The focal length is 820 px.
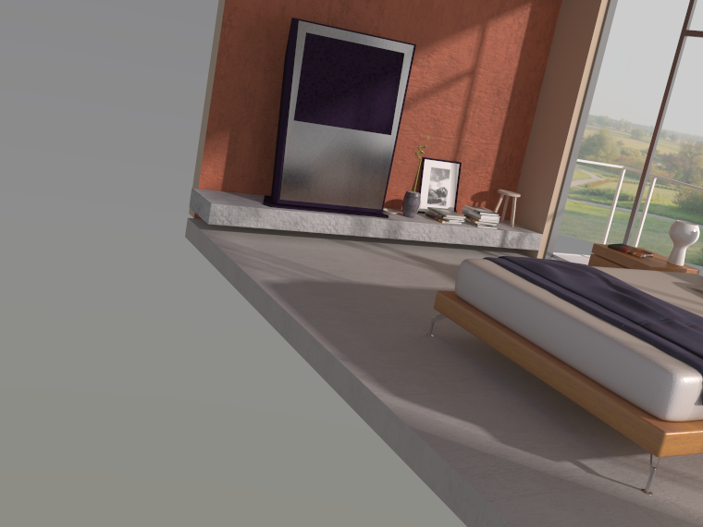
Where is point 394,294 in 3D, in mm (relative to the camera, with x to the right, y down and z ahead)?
(324, 233, 6163)

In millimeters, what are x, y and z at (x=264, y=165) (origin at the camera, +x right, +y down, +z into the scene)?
(-794, -896, 7495)

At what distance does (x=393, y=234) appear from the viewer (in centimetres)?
763

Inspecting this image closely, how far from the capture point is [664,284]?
18.2ft

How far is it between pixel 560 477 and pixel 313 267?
3185 mm

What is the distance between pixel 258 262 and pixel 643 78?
2028cm

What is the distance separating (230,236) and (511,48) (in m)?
3.52

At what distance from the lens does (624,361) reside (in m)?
3.91

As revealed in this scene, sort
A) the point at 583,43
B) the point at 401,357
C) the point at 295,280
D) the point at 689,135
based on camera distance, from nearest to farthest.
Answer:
the point at 401,357
the point at 295,280
the point at 583,43
the point at 689,135

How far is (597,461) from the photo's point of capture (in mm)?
3936

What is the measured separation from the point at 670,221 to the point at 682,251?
62.8 feet

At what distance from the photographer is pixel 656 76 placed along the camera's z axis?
925 inches

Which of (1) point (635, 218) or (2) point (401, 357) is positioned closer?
(2) point (401, 357)

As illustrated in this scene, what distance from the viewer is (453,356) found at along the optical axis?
5045 mm

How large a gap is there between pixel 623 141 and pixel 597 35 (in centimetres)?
1711

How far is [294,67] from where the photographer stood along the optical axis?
691cm

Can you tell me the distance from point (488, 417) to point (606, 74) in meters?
21.7

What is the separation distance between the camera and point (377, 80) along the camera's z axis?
23.9 ft

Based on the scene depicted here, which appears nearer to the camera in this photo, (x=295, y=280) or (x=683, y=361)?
(x=683, y=361)

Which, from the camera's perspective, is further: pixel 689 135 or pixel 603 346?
pixel 689 135

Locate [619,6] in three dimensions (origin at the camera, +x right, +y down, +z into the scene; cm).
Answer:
(767, -738, 2338)

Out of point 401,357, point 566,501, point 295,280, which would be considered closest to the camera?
point 566,501

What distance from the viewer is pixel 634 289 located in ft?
16.6
